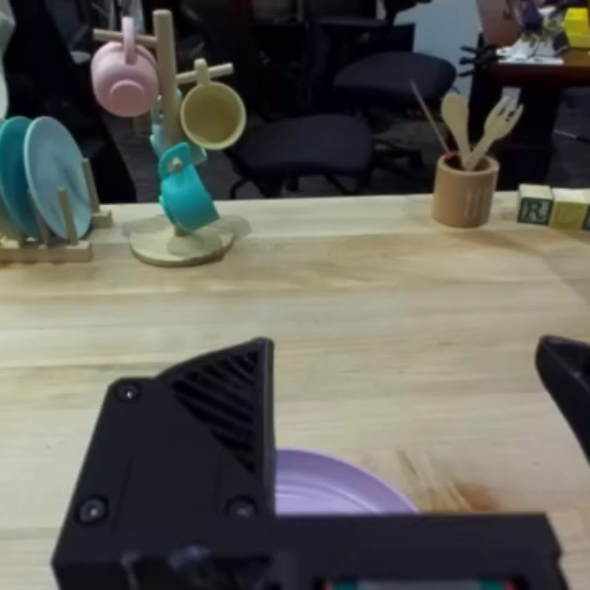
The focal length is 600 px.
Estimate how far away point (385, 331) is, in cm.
47.0
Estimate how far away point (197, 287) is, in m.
0.530
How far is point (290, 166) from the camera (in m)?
1.731
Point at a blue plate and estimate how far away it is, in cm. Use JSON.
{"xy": [12, 181], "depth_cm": 51.5}
